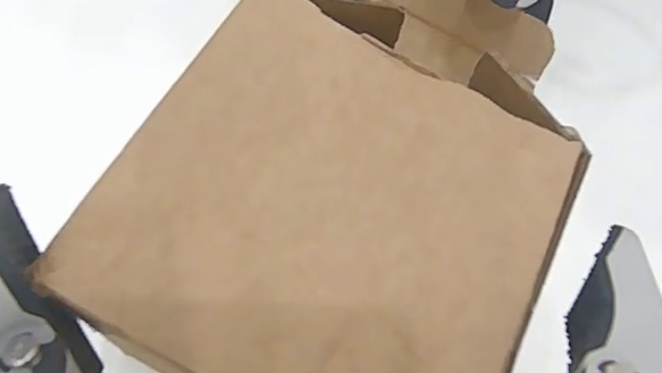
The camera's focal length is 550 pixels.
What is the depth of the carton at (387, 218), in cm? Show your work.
Real span ≈ 8.0 cm
Edge pixels: (165, 95), (535, 300)
Span in pixels = √((535 − 165)² + (300 − 95)²) = 423 px
Depth = focal length × real span ÷ span in pixels = 550 × 8.0 ÷ 423 = 10.4 cm
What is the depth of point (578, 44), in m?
0.237
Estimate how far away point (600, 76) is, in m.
0.231
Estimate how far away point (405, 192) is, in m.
0.103
